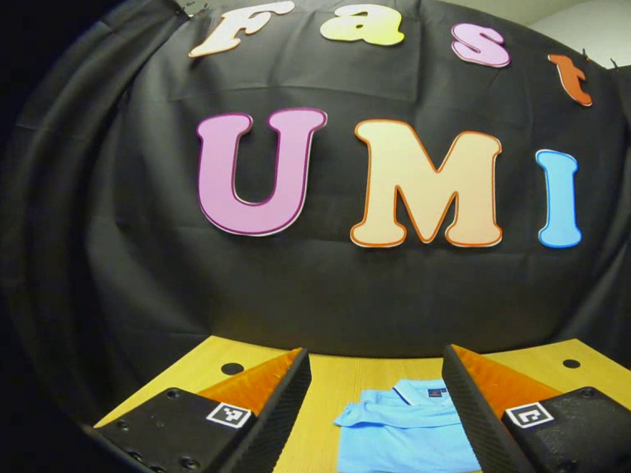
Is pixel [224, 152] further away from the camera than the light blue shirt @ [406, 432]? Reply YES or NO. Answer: YES
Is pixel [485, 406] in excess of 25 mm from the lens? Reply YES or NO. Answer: YES
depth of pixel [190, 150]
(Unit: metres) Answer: around 0.569 m
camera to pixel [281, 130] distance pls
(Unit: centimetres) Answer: around 51.9 cm
